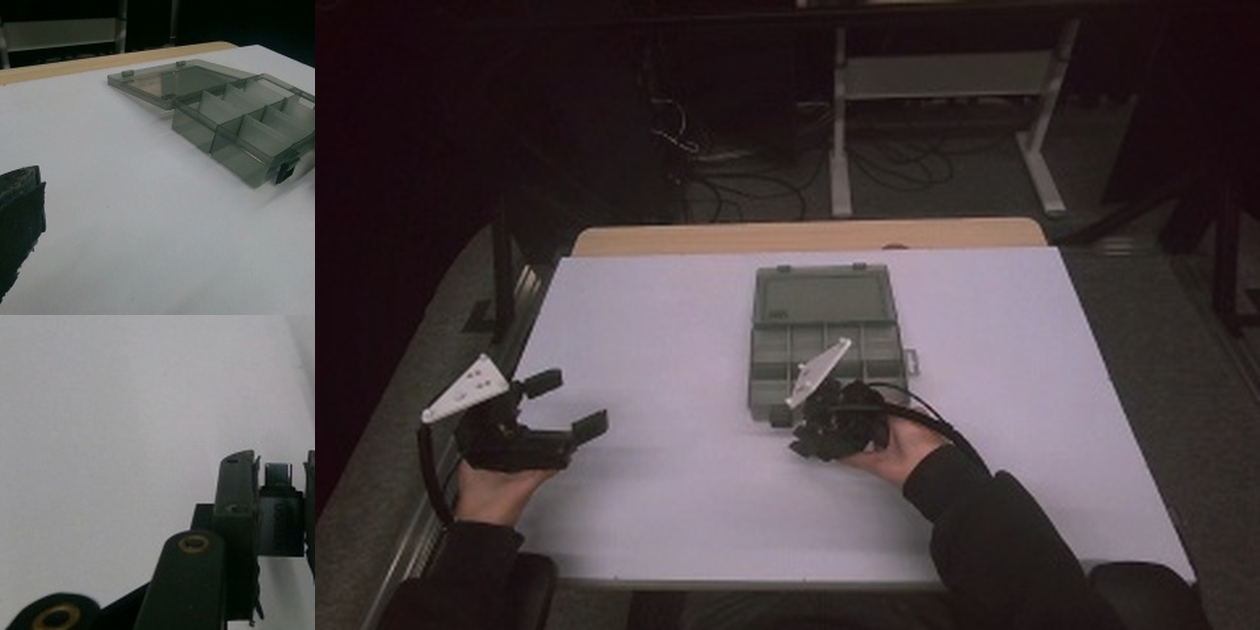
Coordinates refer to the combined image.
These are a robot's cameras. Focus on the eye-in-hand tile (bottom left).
Question: From the camera's point of view, which is nearer: the small dark block at x=278, y=516 or the spot at pixel x=16, y=522? Reply in plain English.
Answer: Of the small dark block at x=278, y=516 and the spot at pixel x=16, y=522, the camera is closer to the small dark block at x=278, y=516.

Question: How much distance separates the camera from the spot at pixel x=36, y=428? Reply in plain English.
Answer: The camera is separated from the spot at pixel x=36, y=428 by 15.6cm.

Question: is the spot at pixel x=25, y=328 more distant from the lens than the spot at pixel x=280, y=362
Write 1 for yes and 0 for no.
Answer: 1

Question: How far back from the lens is the spot at pixel x=102, y=468? Reply in plain English.
Answer: The spot at pixel x=102, y=468 appears at a camera distance of 14.6cm.

Question: The spot at pixel x=13, y=460 is less than 7cm from camera, true? Write 1 for yes and 0 for no.
Answer: 0

Question: What depth does the camera see the spot at pixel x=262, y=385 at? Reply in plain English.
Answer: The distance from the camera to the spot at pixel x=262, y=385 is 14.0cm.

